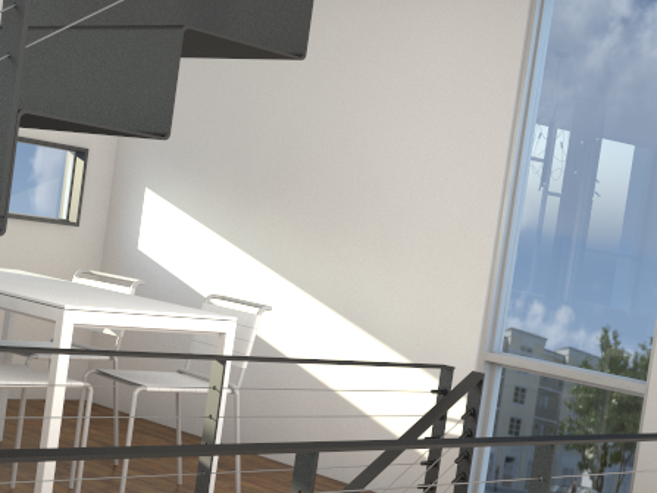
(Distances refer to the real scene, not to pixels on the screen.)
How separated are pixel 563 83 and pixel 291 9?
3.15 m

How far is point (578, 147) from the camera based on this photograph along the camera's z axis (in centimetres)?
504

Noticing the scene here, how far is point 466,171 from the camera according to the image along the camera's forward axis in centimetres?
534

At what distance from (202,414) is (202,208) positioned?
1.01m

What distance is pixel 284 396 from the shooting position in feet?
19.6

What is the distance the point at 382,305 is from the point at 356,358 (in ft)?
0.89

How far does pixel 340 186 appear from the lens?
5.84 metres

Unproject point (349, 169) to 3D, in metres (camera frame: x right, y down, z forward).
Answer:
(0.09, -0.34, 5.81)

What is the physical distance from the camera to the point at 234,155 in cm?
636

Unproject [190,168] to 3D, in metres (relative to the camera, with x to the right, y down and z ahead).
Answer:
(-0.68, -0.38, 6.59)

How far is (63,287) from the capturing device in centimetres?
485

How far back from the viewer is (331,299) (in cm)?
581

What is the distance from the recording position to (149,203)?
22.3ft

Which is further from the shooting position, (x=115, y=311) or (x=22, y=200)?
(x=22, y=200)

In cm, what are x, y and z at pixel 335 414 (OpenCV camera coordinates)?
(3, 74, 573)

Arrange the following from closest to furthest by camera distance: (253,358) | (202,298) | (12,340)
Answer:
1. (253,358)
2. (12,340)
3. (202,298)

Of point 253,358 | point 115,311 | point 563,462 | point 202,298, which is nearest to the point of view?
point 253,358

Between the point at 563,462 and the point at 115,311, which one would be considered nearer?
the point at 115,311

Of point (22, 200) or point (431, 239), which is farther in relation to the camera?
point (22, 200)

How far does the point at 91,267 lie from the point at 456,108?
2482mm

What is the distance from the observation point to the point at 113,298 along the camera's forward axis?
4.67 meters

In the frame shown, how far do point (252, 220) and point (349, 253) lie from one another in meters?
0.67

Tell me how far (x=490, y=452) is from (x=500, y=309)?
58cm
